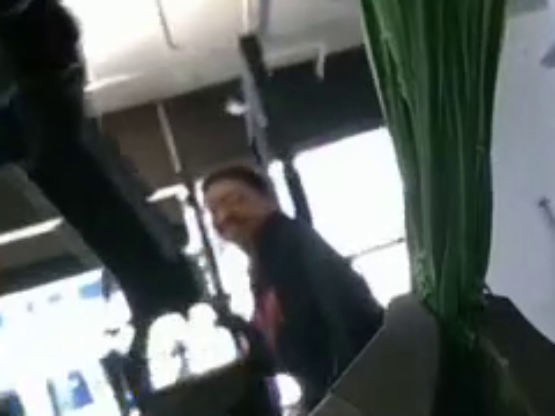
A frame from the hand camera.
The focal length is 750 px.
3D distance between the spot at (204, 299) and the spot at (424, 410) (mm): 409
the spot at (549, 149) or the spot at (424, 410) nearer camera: spot at (424, 410)
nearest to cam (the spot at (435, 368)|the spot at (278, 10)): spot at (435, 368)
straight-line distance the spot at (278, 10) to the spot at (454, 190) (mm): 4308
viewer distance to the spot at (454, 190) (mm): 99
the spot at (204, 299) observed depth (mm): 474
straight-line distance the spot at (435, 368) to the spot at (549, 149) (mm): 4565
